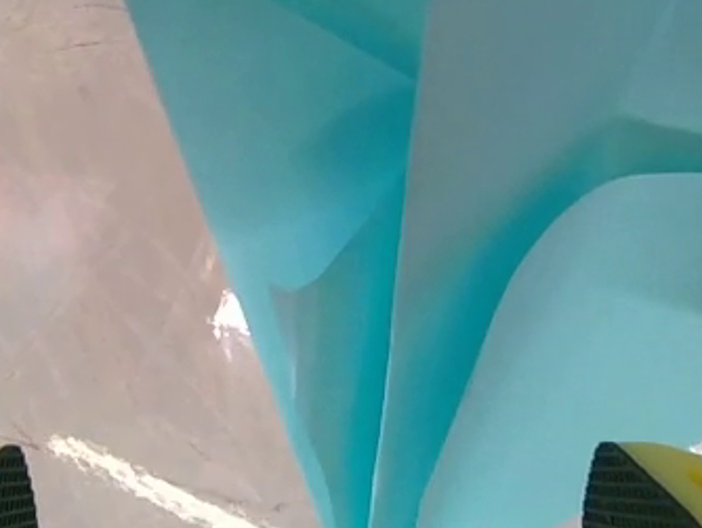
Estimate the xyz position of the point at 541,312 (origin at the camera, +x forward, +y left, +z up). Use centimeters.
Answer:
(12.0, -2.7, -0.7)

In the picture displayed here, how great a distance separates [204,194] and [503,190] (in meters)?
0.052

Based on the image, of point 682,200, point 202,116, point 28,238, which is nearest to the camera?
point 682,200

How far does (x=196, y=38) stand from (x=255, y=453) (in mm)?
77

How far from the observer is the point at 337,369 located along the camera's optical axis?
5.38 inches

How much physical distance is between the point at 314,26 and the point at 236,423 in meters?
0.076

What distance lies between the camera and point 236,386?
0.501ft

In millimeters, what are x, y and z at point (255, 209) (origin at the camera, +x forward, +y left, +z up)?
(136, 16, 9)

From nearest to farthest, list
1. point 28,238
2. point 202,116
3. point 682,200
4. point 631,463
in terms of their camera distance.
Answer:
point 631,463 → point 682,200 → point 202,116 → point 28,238

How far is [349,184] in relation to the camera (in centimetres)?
12.7

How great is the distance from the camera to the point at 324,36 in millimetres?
120

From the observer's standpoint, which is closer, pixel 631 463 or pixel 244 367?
pixel 631 463

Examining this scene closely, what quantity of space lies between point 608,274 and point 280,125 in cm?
5.3

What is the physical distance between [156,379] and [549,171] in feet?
0.286

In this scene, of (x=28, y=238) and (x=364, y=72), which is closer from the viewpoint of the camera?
(x=364, y=72)

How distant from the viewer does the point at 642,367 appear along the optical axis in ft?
0.393

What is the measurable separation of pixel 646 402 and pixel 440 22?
0.200 feet

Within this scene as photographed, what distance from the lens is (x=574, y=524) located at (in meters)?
0.137

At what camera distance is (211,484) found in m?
0.165

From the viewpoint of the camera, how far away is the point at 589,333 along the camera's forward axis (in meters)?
0.119

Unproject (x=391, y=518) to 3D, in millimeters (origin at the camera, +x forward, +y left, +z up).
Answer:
(139, -6, -41)

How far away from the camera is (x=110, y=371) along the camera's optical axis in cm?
16.4
